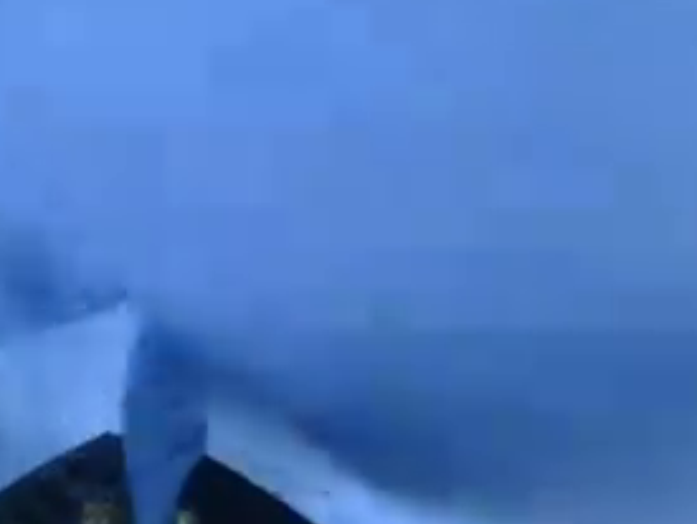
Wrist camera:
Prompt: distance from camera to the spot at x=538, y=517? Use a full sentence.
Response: Measured from the camera, the spot at x=538, y=517 is 159 millimeters away.

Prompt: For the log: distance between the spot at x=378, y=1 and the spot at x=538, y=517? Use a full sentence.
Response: The direct distance between the spot at x=378, y=1 and the spot at x=538, y=517 works out to 82 millimeters.

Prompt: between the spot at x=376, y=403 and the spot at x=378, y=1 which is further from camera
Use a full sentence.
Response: Of the spot at x=376, y=403 and the spot at x=378, y=1, the camera is farther from the spot at x=376, y=403.

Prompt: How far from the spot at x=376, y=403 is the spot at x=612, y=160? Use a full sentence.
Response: Measured point to point, the spot at x=612, y=160 and the spot at x=376, y=403 are 46 millimeters apart.

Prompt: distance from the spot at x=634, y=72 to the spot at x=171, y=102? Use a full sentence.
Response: The estimated distance from the spot at x=171, y=102 to the spot at x=634, y=72 is 45 millimeters.

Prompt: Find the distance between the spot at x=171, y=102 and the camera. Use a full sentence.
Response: From where the picture was taken, the spot at x=171, y=102 is about 117 millimeters away.

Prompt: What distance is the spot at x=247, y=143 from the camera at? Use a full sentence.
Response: The camera is separated from the spot at x=247, y=143 by 120 millimeters.

